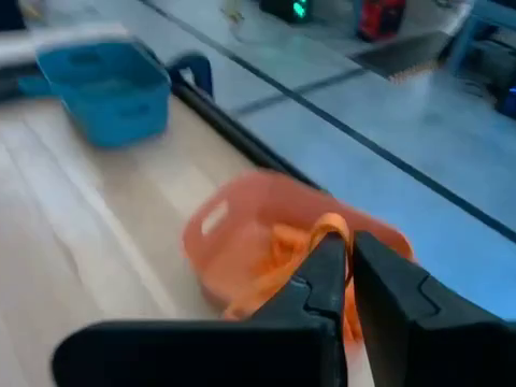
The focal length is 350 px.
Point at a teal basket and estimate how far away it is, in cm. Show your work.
Location: (109, 81)
Opposite edges: (56, 49), (163, 130)
Apparent size = sqrt((163 - 56)**2 + (130 - 49)**2) = 134 px
Real size ~ 16.5 cm
Depth = focal length * real size / apparent size = 350 * 16.5 / 134 = 43.1 cm
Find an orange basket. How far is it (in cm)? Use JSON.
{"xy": [261, 200], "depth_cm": 29.8}
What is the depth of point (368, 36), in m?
2.925
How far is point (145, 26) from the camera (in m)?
2.489
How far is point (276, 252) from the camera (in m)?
0.292
